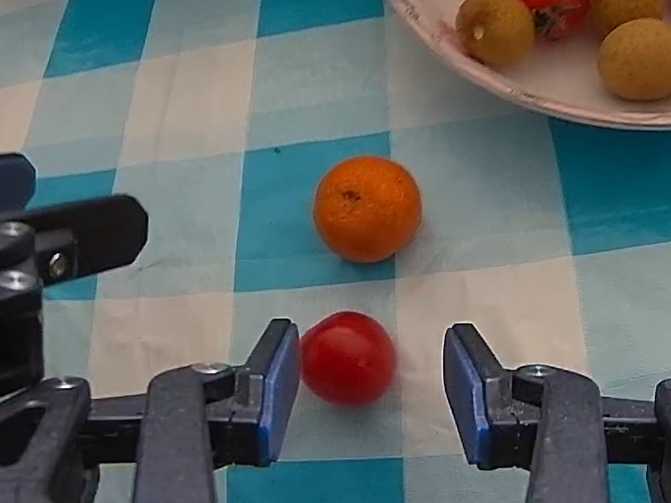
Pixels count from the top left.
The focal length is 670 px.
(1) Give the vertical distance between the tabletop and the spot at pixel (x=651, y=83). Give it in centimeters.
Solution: 2.3 cm
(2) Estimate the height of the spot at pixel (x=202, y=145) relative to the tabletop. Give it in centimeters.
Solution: 0.0 cm
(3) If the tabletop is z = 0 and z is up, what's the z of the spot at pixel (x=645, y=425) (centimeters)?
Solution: 9.5 cm
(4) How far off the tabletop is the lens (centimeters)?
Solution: 19.6 cm
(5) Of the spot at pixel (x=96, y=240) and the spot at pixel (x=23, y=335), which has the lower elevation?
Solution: the spot at pixel (x=96, y=240)
